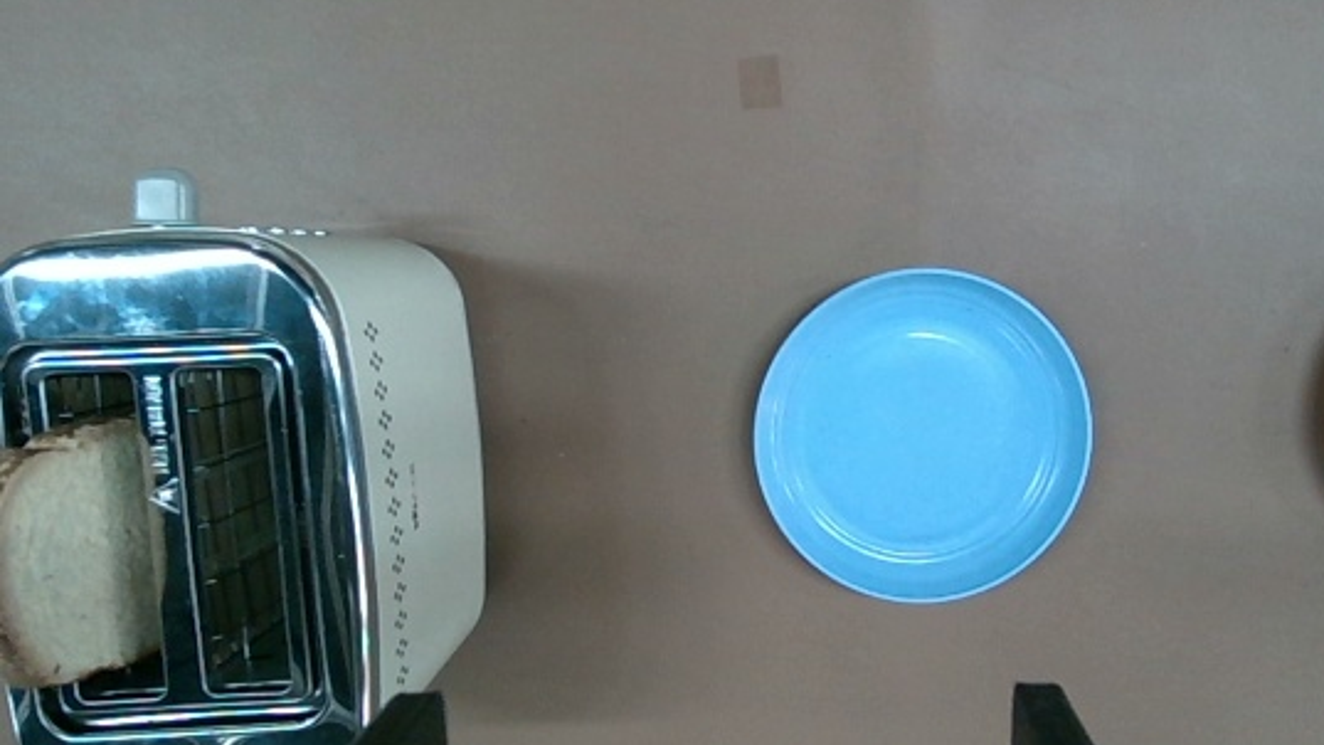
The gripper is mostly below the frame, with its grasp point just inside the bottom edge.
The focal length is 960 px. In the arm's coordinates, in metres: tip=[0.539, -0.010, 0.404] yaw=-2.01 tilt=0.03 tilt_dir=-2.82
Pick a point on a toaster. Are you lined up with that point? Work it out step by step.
Toaster: at (287, 363)
Going straight down, the gripper lands at: (765, 382)
Offset right in the image: about -0.192 m
Offset up in the image: about 0.035 m
Image right, in the arm's axes = (cos(yaw), sin(yaw)) = (cos(-2.01), sin(-2.01)) = (-0.425, -0.905)
Image up, in the arm's axes = (-sin(yaw), cos(yaw)) = (0.905, -0.425)
Move = offset right * image right + offset up * image up = -0.192 * (-0.425, -0.905) + 0.035 * (0.905, -0.425) = (0.113, 0.159) m
New position = tip + move = (0.539, -0.010) + (0.113, 0.159) = (0.652, 0.149) m
Length of the move = sqrt(0.113^2 + 0.159^2) = 0.195 m
Lined up (within 0.02 m)? 0.195 >= 0.02, so no
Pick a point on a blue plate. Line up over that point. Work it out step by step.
Blue plate: at (923, 410)
Going straight down, the gripper lands at: (765, 382)
Offset right in the image: about 0.093 m
Offset up in the image: about -0.022 m
Image right, in the arm's axes = (cos(yaw), sin(yaw)) = (cos(-2.01), sin(-2.01)) = (-0.425, -0.905)
Image up, in the arm's axes = (-sin(yaw), cos(yaw)) = (0.905, -0.425)
Move = offset right * image right + offset up * image up = 0.093 * (-0.425, -0.905) + (-0.022) * (0.905, -0.425) = (-0.059, -0.075) m
New position = tip + move = (0.539, -0.010) + (-0.059, -0.075) = (0.480, -0.085) m
Length of the move = sqrt((-0.059)^2 + (-0.075)^2) = 0.095 m
Lined up before moving (within 0.02 m)? 0.095 >= 0.02, so no
